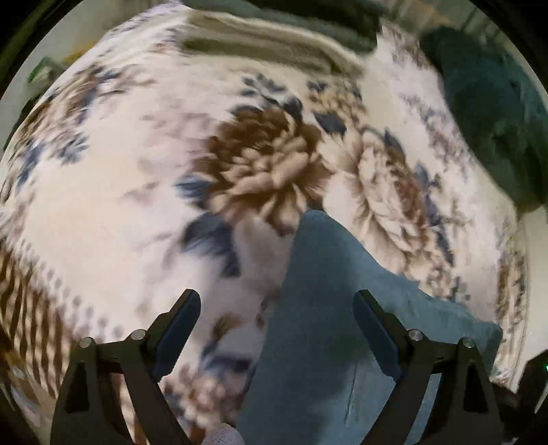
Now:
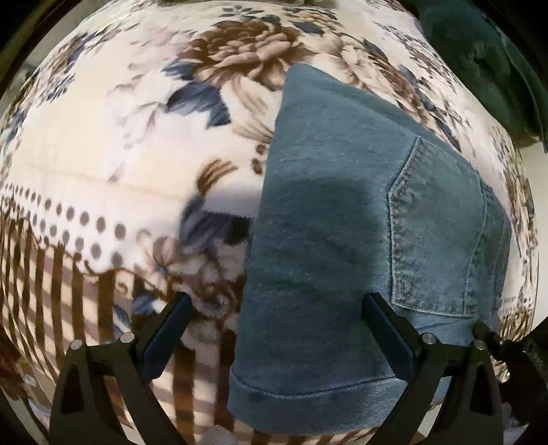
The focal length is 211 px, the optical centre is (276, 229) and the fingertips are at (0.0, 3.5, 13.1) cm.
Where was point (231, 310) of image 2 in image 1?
[233, 410]
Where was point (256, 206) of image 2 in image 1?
[258, 351]
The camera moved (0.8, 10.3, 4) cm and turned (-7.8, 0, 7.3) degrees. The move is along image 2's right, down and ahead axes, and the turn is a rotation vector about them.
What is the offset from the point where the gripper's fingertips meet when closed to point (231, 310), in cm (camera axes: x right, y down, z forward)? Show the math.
Same point in image 1: (233, 410)
Lens distortion: too large to triangulate
Depth ≈ 12.1 cm
Right of the camera ≈ -2.8 cm
Down from the camera ≈ 5.0 cm
Offset = (right, down, depth) − fingertips = (-2.8, 5.0, 12.1) − (0.0, 3.5, 13.1) = (-2.8, 1.5, -1.0) cm
Between the fingers? maybe
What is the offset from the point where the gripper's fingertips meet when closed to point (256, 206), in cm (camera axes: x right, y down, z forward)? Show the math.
Same point in image 1: (258, 351)
Lens distortion: too large to triangulate
Depth ≈ 13.7 cm
Right of the camera = (x − centre x) × depth ÷ focal length = (256 − 276) × 13.7 ÷ 211 = -1.3 cm
Down from the camera = (y − centre y) × depth ÷ focal length = (206 − 229) × 13.7 ÷ 211 = -1.5 cm
Offset = (right, down, depth) − fingertips = (-1.3, -1.5, 13.7) − (0.0, 3.5, 13.1) = (-1.3, -5.0, 0.6) cm
Between the fingers? no
